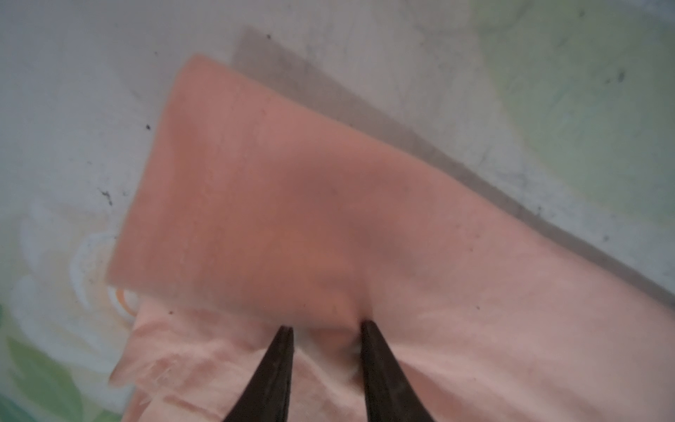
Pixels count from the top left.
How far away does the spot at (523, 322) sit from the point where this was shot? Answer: 9.1 cm
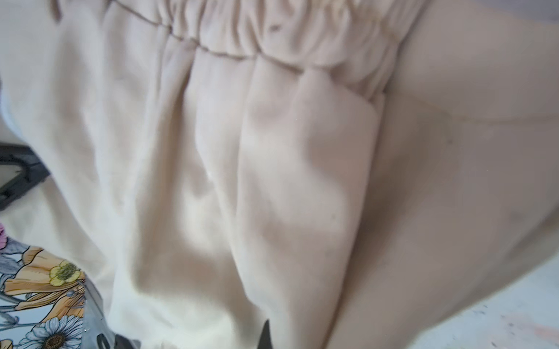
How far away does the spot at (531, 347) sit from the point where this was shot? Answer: 12.1 cm
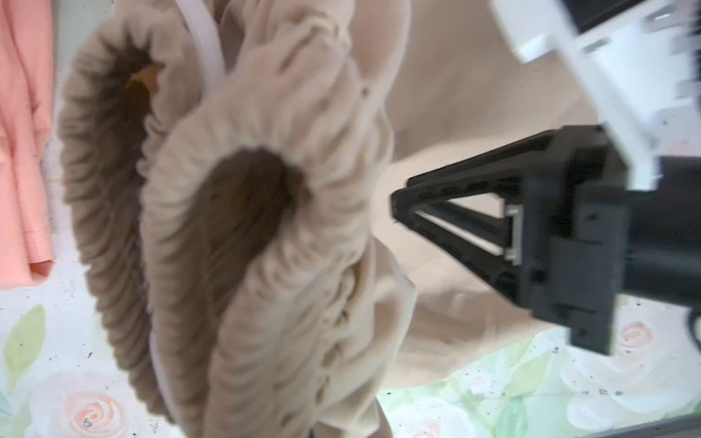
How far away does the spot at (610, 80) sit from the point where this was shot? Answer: 17.5 cm
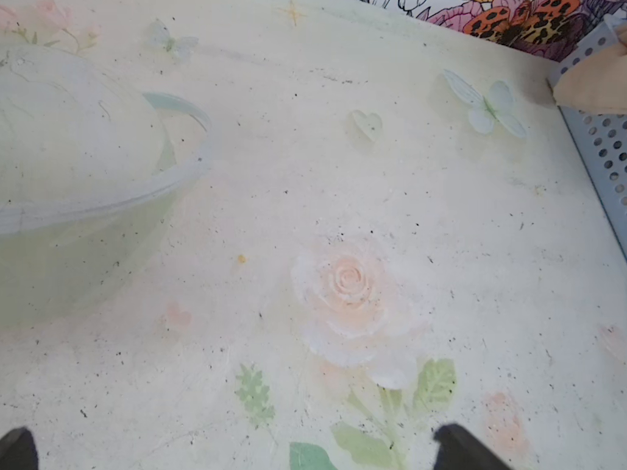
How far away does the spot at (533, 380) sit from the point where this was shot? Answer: 37.6 cm
